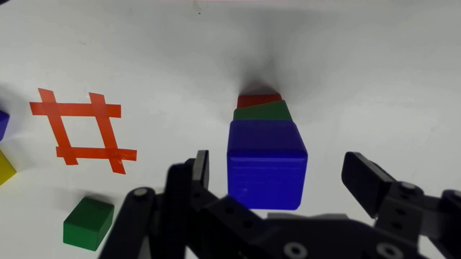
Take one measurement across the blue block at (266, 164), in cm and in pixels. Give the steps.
Physical size ~ 4.9 cm
Opposite edges: (227, 164), (306, 164)
Size in pixels = 306 - 227 = 79 px
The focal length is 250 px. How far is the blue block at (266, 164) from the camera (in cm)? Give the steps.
Depth = focal length * physical size / size in pixels = 250 * 4.9 / 79 = 15.5 cm
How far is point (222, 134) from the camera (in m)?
0.32
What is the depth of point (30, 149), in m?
0.35
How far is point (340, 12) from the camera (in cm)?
24.3
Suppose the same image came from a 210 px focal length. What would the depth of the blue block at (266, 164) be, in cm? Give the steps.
Depth = focal length * physical size / size in pixels = 210 * 4.9 / 79 = 13.0 cm
